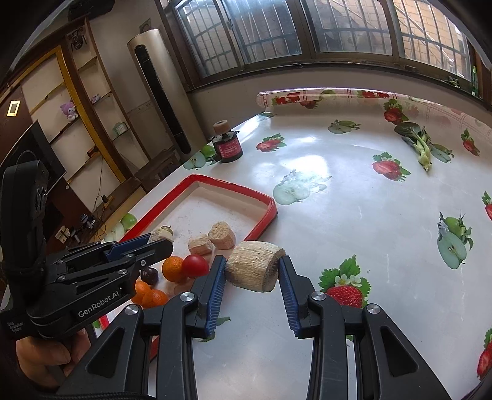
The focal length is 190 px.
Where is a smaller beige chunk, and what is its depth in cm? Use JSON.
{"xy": [221, 235], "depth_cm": 22.9}
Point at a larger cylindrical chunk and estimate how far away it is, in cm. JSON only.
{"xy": [251, 268], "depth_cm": 11.1}
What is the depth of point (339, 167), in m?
0.30
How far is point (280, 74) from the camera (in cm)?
112.1
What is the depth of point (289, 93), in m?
0.45
